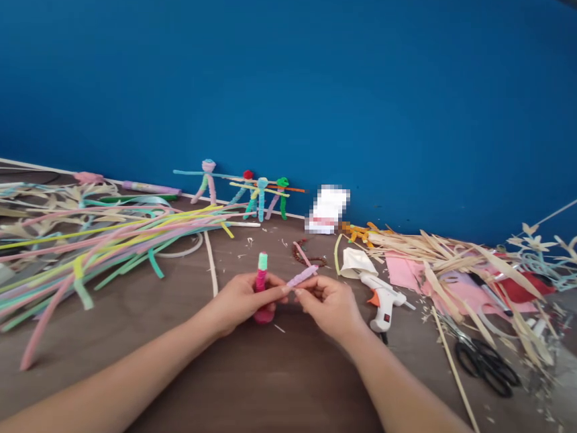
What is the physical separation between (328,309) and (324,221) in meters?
0.298

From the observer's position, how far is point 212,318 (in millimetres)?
260

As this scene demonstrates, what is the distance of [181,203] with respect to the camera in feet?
1.743

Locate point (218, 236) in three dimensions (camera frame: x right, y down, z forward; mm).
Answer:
(-136, 51, 461)

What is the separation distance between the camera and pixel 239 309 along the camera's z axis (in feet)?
0.886

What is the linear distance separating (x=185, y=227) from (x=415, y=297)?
1.576 ft

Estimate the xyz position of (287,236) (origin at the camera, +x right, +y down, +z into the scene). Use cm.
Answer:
(0.0, 6.0, 50.6)

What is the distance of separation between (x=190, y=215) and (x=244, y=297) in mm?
257

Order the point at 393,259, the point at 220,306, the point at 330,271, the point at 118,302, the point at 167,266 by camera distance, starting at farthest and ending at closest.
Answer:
the point at 393,259
the point at 330,271
the point at 167,266
the point at 118,302
the point at 220,306

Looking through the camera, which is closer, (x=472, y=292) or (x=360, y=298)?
(x=360, y=298)

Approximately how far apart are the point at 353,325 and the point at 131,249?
34.4 centimetres

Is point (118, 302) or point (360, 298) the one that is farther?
point (360, 298)

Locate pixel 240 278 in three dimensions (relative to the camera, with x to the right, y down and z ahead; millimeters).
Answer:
(-61, 109, 306)

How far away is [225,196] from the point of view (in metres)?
0.528

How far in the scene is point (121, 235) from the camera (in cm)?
37.4

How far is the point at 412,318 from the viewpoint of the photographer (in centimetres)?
38.5

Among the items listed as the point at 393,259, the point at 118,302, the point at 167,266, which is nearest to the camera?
the point at 118,302

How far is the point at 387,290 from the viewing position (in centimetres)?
39.7

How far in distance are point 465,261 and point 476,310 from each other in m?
0.153

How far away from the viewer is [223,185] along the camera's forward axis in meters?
0.502

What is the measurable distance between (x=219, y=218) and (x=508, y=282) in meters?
0.692

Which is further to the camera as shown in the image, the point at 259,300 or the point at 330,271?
the point at 330,271

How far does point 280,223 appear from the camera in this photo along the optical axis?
549mm
